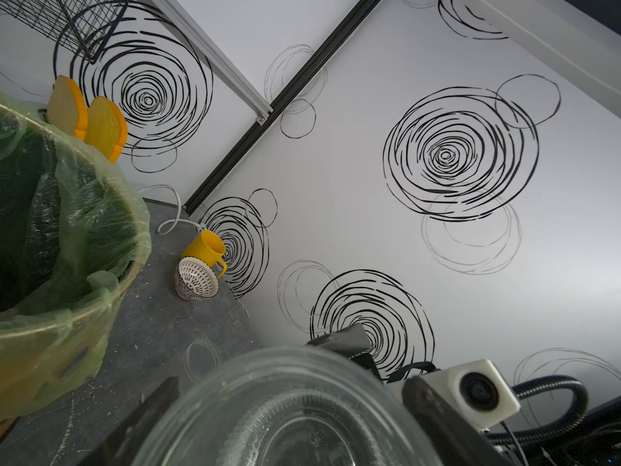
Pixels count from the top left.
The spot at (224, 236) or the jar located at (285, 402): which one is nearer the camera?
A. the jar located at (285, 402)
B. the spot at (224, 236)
A. the jar located at (285, 402)
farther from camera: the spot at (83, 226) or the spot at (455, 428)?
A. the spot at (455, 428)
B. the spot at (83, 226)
B. the spot at (83, 226)
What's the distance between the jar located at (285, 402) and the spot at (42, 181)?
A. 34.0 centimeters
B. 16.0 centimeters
A. 34.0 centimeters
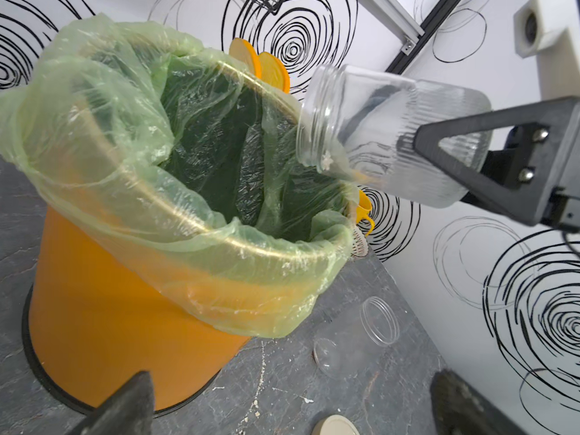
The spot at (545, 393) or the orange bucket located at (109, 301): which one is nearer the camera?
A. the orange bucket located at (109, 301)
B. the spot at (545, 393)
A. the orange bucket located at (109, 301)
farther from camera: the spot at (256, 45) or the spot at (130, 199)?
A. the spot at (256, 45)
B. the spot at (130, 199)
A. the spot at (256, 45)
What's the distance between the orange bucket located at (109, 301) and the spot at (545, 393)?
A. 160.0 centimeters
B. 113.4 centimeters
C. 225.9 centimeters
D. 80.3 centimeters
D. 80.3 centimeters
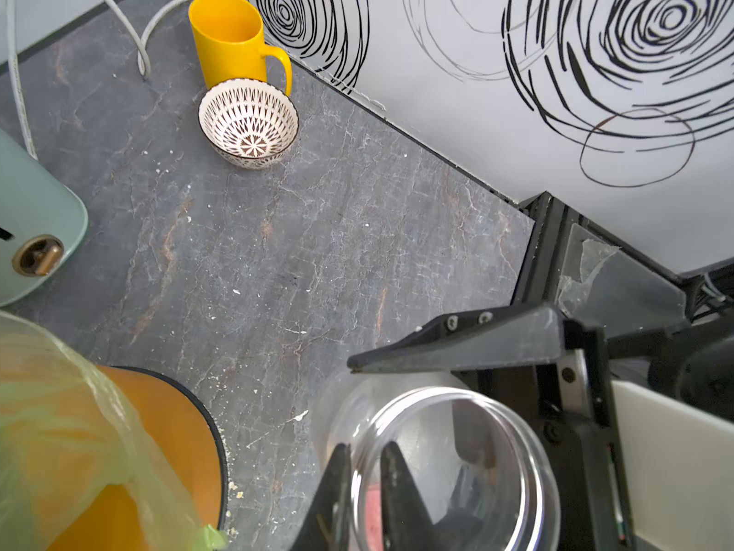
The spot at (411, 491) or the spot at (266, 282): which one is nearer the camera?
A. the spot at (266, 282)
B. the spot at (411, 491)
B. the spot at (411, 491)
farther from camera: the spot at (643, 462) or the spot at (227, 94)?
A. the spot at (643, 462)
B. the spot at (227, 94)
B. the spot at (227, 94)
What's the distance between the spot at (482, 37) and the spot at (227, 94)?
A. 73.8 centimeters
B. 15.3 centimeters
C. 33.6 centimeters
C. 33.6 centimeters
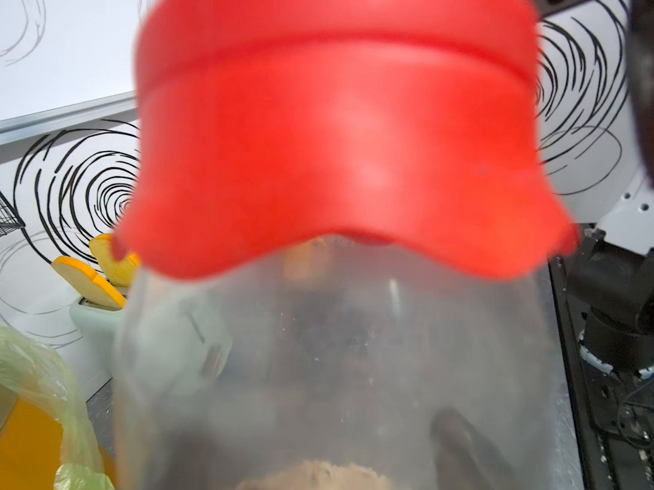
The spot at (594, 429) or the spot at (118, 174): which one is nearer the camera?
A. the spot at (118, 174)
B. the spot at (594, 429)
B. the spot at (594, 429)
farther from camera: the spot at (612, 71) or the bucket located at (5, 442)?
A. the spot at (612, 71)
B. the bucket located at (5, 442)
A. the spot at (612, 71)
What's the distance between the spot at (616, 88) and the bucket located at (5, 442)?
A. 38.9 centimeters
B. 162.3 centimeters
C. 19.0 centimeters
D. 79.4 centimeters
D. 79.4 centimeters
